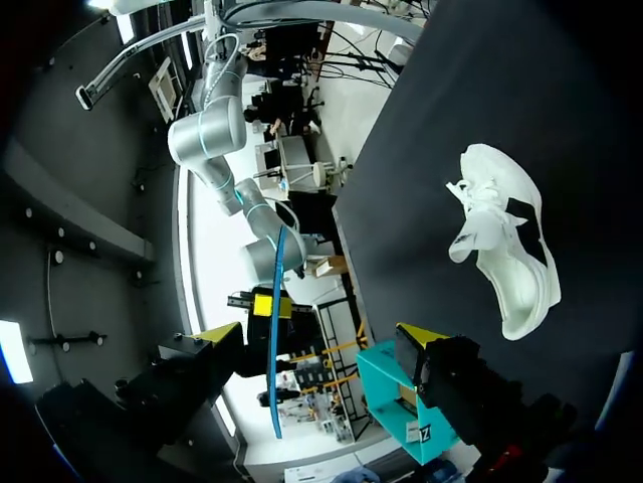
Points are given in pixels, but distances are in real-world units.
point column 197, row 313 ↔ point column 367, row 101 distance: 357 cm
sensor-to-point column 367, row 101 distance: 178 cm
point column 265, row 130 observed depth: 347 cm
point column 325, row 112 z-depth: 291 cm
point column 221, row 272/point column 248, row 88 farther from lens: point column 248, row 88
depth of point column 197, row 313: 273 cm
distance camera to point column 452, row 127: 30 cm
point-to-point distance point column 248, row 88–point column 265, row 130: 147 cm
